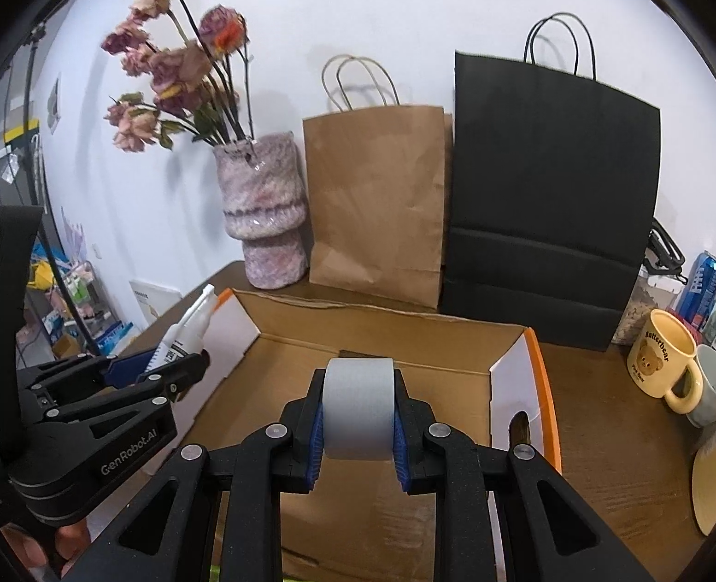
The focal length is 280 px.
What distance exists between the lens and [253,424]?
232mm

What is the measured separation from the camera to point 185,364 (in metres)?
0.14

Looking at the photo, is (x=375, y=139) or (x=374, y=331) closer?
(x=374, y=331)

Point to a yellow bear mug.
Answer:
(661, 364)

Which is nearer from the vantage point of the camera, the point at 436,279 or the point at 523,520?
the point at 523,520

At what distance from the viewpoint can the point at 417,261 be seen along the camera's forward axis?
1.191 ft

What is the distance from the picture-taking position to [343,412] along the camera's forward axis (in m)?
0.09

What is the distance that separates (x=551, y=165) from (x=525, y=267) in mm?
118

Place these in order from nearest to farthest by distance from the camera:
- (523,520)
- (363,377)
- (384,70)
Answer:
(523,520)
(363,377)
(384,70)

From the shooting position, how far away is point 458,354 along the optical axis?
0.870ft

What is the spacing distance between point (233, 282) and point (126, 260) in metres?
0.80

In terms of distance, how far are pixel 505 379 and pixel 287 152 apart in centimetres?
38.3

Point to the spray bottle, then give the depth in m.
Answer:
(187, 332), 0.160 m

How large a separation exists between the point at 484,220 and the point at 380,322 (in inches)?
6.09

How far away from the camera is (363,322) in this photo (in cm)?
28.1

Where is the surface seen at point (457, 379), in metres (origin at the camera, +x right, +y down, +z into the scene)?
(0.102, 0.089, 0.268)

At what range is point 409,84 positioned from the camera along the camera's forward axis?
0.31m

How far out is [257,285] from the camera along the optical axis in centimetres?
44.2

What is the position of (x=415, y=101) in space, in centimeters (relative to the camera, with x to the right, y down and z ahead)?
(7.9, -26.1, 31.9)
